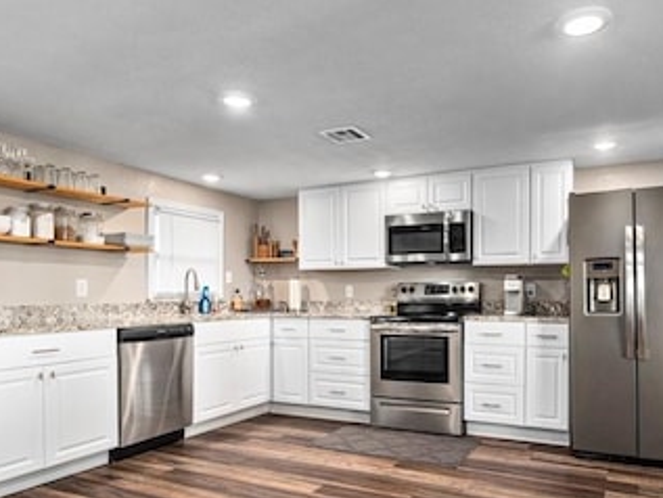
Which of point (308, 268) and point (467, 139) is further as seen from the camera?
point (308, 268)

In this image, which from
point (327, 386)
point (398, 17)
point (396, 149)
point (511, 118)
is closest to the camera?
point (398, 17)

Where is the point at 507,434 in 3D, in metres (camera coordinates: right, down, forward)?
(1.44, 1.51, 4.05)

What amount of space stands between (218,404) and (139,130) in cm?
227

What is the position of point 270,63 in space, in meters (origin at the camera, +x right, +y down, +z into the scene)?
(-0.26, -0.86, 2.67)

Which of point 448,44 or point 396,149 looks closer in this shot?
point 448,44

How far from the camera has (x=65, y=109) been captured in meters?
3.45

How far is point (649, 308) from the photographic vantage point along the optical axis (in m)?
3.31

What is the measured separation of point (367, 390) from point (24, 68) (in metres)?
3.34

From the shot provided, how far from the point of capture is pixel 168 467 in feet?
11.8

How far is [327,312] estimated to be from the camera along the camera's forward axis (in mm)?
5684

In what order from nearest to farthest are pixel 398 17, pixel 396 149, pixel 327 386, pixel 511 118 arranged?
pixel 398 17 < pixel 511 118 < pixel 396 149 < pixel 327 386

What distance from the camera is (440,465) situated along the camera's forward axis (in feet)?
11.2

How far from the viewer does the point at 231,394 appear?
4711 mm

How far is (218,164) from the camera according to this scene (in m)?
4.65

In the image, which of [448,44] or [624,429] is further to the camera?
[624,429]

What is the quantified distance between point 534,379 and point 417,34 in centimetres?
277

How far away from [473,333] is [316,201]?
83.2 inches

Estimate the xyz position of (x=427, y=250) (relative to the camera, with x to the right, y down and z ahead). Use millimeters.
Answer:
(886, 29, 4666)

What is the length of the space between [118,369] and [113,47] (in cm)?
220

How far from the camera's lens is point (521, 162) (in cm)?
437

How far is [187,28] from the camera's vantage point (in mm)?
2375

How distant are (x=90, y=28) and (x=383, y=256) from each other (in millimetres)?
3126
